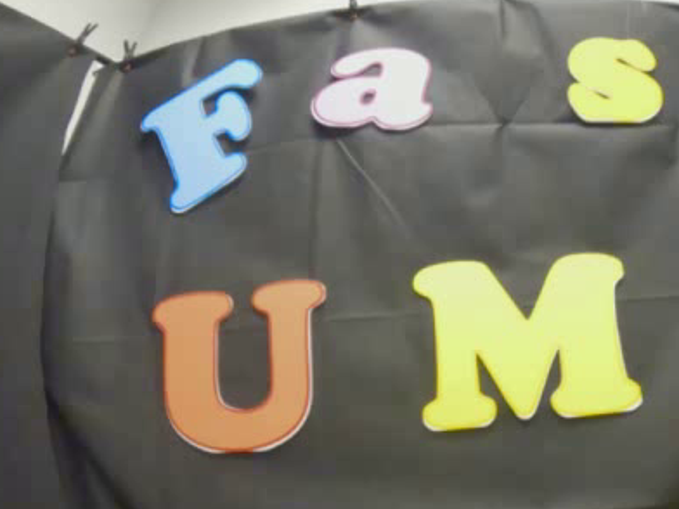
Operator: Which of point [347, 227] and point [588, 303] is at the front, depth-wise?
Robot: Point [588, 303], by the look of it.
Operator: Point [674, 473] is how far from the camera? In cm, please.
Robot: Approximately 66.4 centimetres.
Operator: In this picture, how far from the camera is point [278, 309]? In cm, please.
Robot: Looks like 96.2 centimetres.
